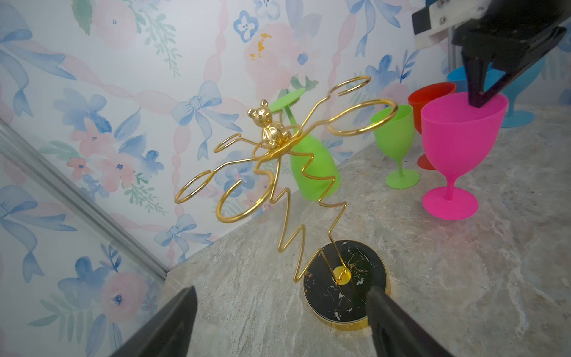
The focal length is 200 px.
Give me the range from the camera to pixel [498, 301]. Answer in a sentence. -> From the lens, pixel [498, 301] is about 26.8 centimeters away.
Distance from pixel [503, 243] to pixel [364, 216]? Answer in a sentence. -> As the crow flies, pixel [364, 216] to pixel [503, 243] is 22.1 centimeters.
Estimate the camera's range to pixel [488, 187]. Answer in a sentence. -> The camera depth at pixel [488, 187] is 39.1 centimeters.
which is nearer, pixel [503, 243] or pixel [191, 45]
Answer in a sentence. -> Of pixel [503, 243] and pixel [191, 45], the camera is closer to pixel [503, 243].
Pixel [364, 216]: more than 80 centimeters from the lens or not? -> nope
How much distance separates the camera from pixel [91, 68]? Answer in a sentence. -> Seen from the camera, pixel [91, 68] lies at a depth of 47.3 centimeters.
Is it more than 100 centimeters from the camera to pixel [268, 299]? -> nope
